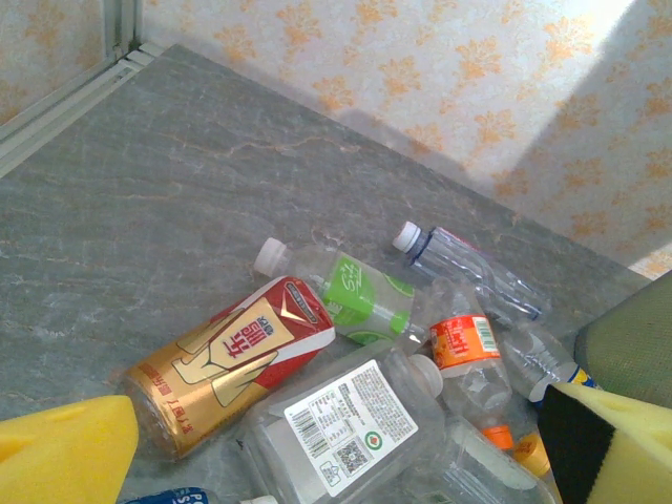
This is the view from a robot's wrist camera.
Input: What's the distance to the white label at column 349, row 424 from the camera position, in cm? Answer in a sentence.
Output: The scene depth at the white label at column 349, row 424 is 28.2 cm.
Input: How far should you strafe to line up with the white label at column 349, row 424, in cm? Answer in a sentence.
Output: Relative to the jaws, the side-to-side position of the white label at column 349, row 424 is 0.9 cm to the right.
